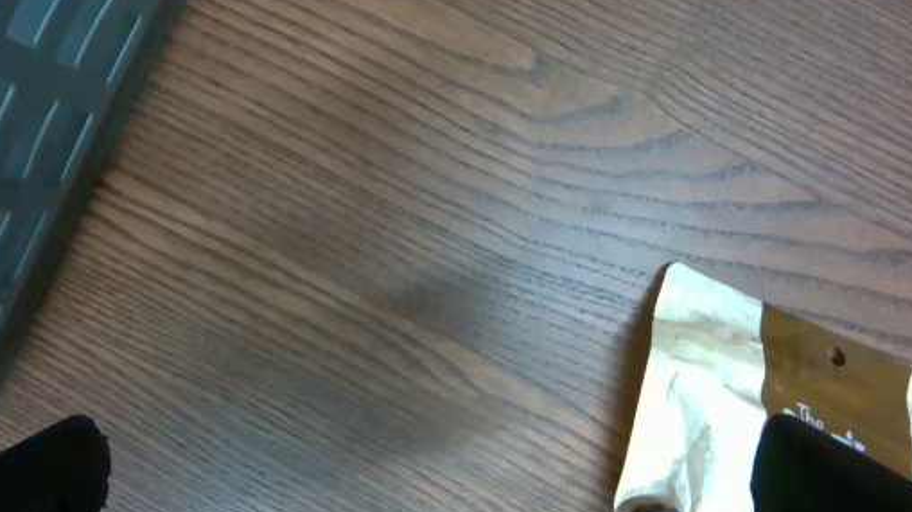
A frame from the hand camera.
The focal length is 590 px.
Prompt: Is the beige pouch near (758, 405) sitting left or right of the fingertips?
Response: Right

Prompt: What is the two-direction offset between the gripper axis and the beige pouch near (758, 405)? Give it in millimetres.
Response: Right: 130 millimetres, then down: 80 millimetres

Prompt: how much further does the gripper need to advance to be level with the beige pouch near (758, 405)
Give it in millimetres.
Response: 101 millimetres

